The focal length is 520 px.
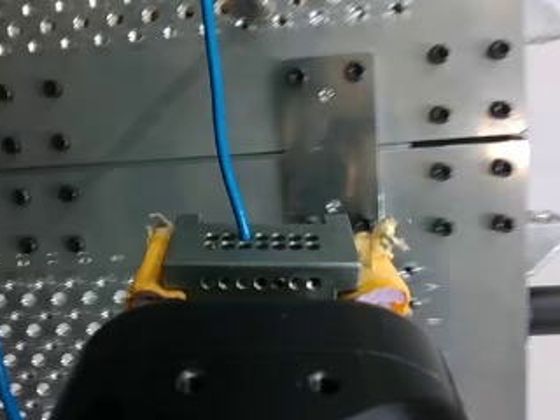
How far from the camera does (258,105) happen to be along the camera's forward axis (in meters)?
0.290

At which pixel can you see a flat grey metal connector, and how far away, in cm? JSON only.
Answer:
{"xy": [258, 258], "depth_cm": 11.5}

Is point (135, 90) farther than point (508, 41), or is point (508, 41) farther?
point (135, 90)

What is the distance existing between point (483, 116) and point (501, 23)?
0.153 feet

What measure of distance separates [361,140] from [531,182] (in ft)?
0.369

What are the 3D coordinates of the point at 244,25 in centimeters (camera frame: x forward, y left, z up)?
(28.4, 1.9, 10.0)

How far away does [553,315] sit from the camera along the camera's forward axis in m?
0.322

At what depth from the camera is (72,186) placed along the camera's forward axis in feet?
1.008

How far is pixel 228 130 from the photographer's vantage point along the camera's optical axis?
0.964 feet

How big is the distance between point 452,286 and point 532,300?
2.50 inches

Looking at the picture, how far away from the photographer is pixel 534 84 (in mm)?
303

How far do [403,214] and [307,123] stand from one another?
0.073 meters

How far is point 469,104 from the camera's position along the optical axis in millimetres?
280

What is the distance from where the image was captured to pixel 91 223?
1.018 ft

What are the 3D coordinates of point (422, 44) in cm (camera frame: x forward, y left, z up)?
(27.8, -7.4, 8.6)

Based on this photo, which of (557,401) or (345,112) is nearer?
(345,112)

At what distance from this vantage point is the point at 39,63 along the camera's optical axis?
0.298 meters

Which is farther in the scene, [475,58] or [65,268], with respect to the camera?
[65,268]
